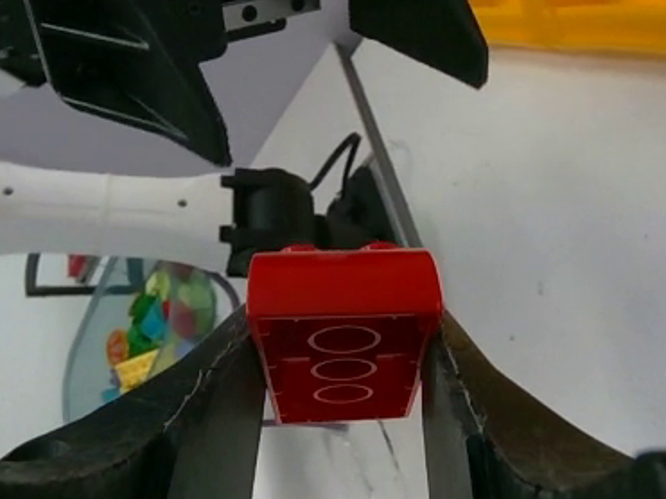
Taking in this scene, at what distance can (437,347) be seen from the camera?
11.6 cm

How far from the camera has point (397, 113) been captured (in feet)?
2.173

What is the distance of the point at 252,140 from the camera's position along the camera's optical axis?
2.919 feet

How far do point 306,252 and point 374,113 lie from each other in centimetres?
59.0

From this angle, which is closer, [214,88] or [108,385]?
[214,88]

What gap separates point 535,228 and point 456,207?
0.090 meters

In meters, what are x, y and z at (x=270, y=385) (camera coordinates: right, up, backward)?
(-0.013, -0.028, -0.146)

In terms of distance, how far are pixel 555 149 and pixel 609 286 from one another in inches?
4.32

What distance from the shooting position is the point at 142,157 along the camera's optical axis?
84.6 centimetres

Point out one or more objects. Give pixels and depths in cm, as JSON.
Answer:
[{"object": "red lego", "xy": [345, 334], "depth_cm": 12.7}]

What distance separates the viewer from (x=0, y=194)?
0.500 meters

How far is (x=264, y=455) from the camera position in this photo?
754 mm

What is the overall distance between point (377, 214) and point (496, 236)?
0.469ft

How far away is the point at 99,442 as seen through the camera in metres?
0.078

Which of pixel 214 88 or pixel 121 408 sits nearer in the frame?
pixel 121 408

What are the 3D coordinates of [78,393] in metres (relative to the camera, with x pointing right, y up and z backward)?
(-0.374, -0.212, -1.062)

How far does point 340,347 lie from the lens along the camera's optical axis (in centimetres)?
13.2

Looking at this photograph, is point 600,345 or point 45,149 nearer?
point 600,345
